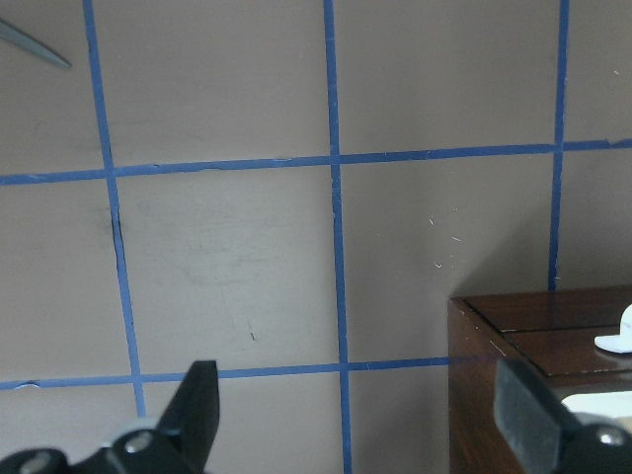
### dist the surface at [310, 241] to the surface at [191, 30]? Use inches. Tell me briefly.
About 10.1 inches apart.

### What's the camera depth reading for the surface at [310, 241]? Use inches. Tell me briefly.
Around 20.0 inches.

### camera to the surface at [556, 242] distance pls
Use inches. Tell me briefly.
Estimated at 20.1 inches.

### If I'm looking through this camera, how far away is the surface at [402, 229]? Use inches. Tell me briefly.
Its depth is about 20.0 inches.

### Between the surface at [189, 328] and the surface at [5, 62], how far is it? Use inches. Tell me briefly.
About 13.6 inches apart.

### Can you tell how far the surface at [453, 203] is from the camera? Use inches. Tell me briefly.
Depth: 19.8 inches.

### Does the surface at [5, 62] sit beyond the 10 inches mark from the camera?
Yes.

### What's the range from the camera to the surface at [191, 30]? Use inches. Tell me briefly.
It's about 18.9 inches away.

